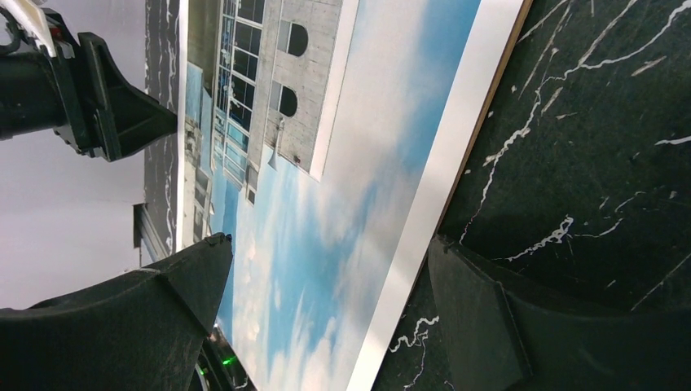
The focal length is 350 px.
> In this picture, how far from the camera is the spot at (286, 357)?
Approx. 10.2 in
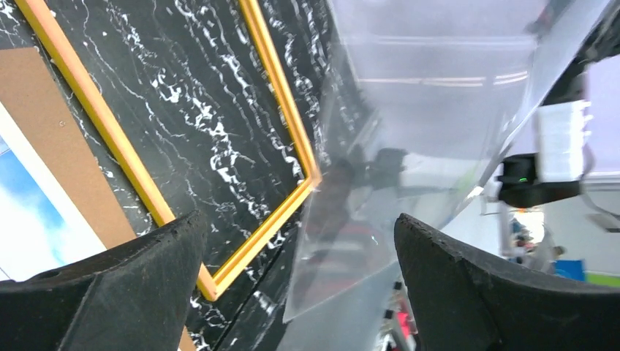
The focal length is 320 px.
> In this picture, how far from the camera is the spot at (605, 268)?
Approx. 91.0 in
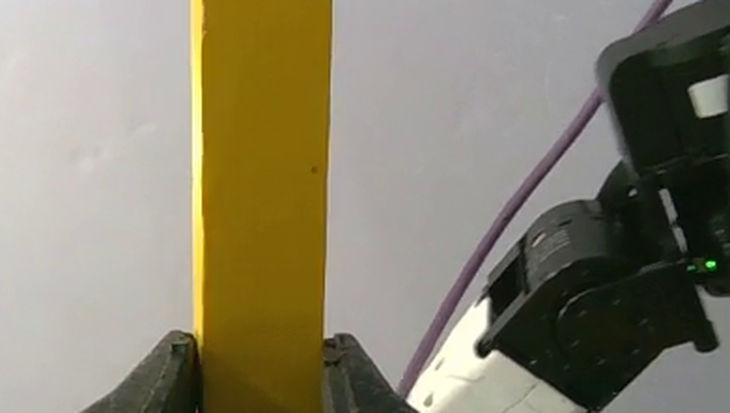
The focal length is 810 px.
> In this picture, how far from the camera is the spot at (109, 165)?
Approx. 28.5 in
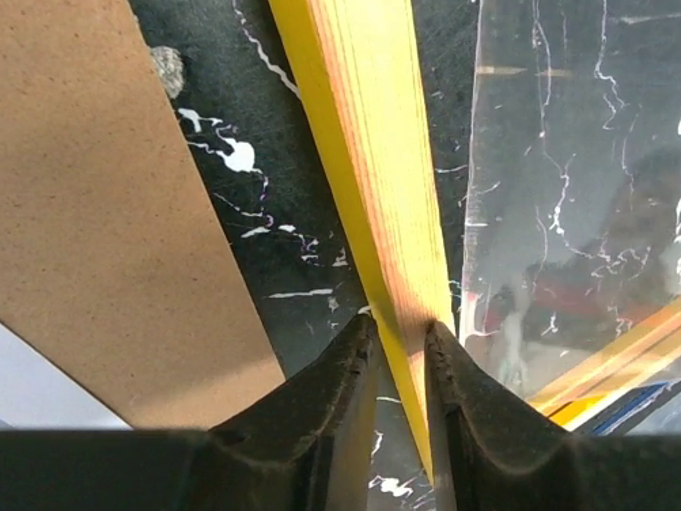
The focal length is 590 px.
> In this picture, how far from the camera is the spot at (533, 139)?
Approx. 5.8 in
